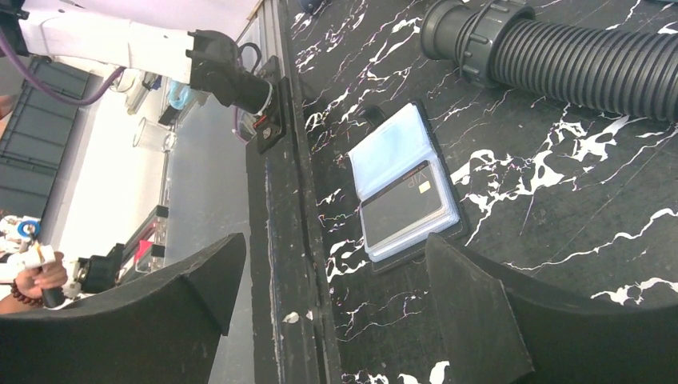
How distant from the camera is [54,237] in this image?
1.85 metres

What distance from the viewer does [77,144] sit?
222.5 centimetres

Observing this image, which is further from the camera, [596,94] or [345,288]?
[345,288]

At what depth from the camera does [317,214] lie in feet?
1.43

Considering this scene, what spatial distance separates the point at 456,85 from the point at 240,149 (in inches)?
17.39

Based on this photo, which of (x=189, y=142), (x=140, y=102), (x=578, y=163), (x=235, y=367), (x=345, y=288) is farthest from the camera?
(x=140, y=102)

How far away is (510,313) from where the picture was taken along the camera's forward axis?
0.08m

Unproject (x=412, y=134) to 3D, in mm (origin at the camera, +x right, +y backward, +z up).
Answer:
(71, -340, 60)

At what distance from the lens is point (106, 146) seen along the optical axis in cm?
206.8

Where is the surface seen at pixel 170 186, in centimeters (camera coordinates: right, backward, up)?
(-45.1, -92.2, 2.3)

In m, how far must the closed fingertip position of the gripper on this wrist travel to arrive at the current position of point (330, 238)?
0.26

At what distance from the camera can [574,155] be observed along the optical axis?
0.24 m

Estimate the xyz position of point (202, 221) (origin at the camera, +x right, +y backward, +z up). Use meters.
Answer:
(-0.277, -0.699, -0.052)

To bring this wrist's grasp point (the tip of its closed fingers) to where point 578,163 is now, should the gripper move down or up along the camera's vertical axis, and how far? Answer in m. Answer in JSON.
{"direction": "up", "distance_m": 0.041}

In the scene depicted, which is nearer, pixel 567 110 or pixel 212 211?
pixel 567 110

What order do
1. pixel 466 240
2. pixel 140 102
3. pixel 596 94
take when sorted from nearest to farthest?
pixel 596 94 → pixel 466 240 → pixel 140 102

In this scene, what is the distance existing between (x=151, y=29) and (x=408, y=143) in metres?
0.40

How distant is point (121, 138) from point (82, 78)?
2.767 feet

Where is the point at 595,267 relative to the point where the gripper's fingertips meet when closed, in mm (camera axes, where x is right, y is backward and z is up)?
(163, -66, -26)

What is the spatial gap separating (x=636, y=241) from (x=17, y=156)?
106.70 inches

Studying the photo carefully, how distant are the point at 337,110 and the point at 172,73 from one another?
25.0cm

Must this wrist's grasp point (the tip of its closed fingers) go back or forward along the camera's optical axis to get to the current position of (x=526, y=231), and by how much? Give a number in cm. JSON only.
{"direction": "forward", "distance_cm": 10.2}

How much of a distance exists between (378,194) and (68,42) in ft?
1.46

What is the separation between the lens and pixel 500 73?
26.0 cm

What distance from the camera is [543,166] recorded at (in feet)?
0.83

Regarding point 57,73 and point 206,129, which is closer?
point 206,129

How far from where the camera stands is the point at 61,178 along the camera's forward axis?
2060 mm
